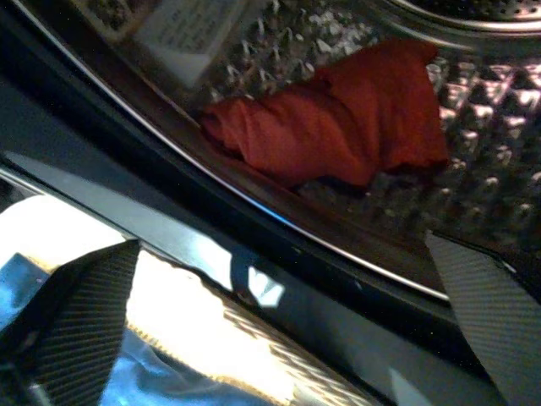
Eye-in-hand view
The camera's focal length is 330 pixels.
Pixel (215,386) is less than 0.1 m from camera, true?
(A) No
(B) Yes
(A) No
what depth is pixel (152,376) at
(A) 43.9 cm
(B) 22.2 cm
(B) 22.2 cm
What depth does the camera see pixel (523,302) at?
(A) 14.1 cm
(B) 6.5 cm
(B) 6.5 cm
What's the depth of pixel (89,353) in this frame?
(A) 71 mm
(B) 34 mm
(A) 71 mm
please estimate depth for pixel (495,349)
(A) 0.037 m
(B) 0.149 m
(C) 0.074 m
(C) 0.074 m
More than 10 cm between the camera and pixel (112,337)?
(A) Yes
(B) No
(B) No
